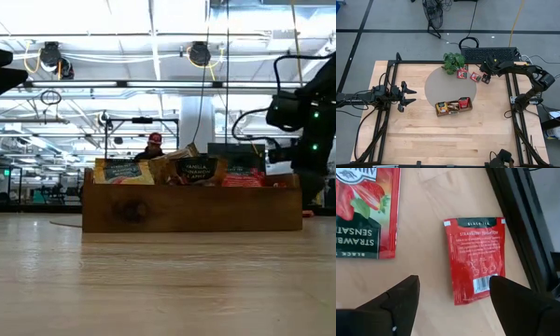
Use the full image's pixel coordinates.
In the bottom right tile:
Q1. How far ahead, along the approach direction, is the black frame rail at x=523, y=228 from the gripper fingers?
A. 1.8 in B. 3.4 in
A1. A

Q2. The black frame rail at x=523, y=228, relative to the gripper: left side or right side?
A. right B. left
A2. A

